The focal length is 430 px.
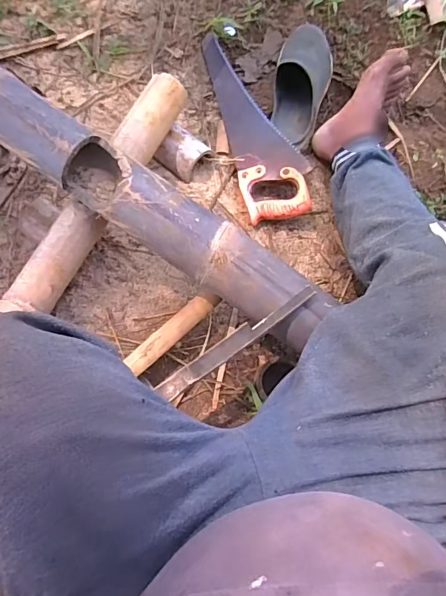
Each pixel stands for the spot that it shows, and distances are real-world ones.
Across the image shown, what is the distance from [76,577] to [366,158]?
66.4 centimetres

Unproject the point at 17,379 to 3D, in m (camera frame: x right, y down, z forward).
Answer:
(-0.139, 0.055, 0.292)

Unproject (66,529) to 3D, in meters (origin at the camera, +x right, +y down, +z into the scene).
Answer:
(-0.111, 0.164, 0.306)

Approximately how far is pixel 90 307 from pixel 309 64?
627 mm

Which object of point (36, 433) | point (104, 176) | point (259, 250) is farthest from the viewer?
point (104, 176)

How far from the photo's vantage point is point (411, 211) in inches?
23.88

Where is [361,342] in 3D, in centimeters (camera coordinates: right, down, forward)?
(16.0, 5.1, 49.7)

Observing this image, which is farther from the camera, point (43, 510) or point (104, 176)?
point (104, 176)

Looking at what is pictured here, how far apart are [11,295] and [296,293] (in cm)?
42.7

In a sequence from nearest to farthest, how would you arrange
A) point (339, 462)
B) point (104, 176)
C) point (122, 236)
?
point (339, 462), point (104, 176), point (122, 236)

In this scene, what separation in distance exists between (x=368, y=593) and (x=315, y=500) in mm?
101

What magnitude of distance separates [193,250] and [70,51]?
0.64 m

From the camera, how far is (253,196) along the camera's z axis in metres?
0.80

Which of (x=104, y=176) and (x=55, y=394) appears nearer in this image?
(x=55, y=394)

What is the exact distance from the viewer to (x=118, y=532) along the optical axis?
12.98 inches

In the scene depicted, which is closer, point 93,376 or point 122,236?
point 93,376

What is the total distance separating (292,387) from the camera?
51.5 cm

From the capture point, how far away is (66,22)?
0.96m

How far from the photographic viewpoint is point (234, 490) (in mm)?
407

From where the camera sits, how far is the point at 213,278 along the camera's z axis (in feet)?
2.00

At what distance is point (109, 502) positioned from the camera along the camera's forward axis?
32.5 centimetres

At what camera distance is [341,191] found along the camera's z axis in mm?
711

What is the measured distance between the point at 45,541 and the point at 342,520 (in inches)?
8.35
